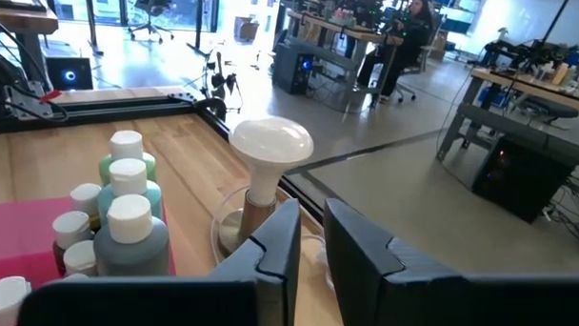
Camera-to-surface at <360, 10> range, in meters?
3.44
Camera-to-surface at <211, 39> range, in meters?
4.78
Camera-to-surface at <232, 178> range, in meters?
0.54
